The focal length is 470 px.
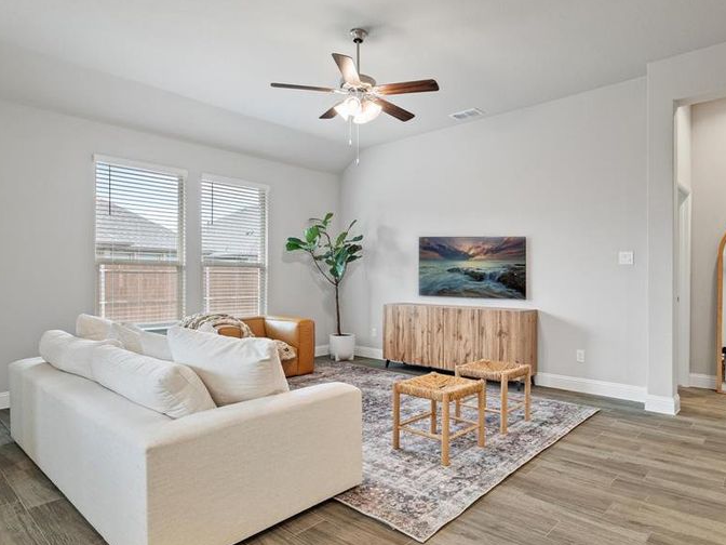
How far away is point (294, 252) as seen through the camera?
6776 mm

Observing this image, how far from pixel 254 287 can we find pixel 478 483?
443cm

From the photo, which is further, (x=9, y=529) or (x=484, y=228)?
(x=484, y=228)

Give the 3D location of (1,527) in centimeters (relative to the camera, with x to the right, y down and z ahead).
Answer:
(-173, 123, 241)

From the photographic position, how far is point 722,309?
4552mm

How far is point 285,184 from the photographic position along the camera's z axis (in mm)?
6684

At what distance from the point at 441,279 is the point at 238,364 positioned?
13.0 feet

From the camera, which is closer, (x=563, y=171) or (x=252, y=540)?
(x=252, y=540)

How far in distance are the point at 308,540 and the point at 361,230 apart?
5.20 m

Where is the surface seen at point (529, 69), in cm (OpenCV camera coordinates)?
(153, -184, 420)

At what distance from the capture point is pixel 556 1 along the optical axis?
312 centimetres

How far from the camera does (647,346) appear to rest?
13.3ft

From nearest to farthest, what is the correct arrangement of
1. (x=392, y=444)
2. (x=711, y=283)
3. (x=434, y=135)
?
(x=392, y=444) → (x=711, y=283) → (x=434, y=135)

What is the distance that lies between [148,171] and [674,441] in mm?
5625

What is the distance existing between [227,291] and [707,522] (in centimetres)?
531

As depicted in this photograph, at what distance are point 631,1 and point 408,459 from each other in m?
3.40

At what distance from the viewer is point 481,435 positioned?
10.4 feet

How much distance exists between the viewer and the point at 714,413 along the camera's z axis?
3.80 meters

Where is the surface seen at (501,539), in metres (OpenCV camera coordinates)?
(0.65, 1.24, 2.10)

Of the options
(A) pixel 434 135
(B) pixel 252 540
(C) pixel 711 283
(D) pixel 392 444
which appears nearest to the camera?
(B) pixel 252 540

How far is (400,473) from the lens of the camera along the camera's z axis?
9.21ft

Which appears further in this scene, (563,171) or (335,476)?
(563,171)

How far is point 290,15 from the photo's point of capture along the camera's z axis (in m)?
3.45
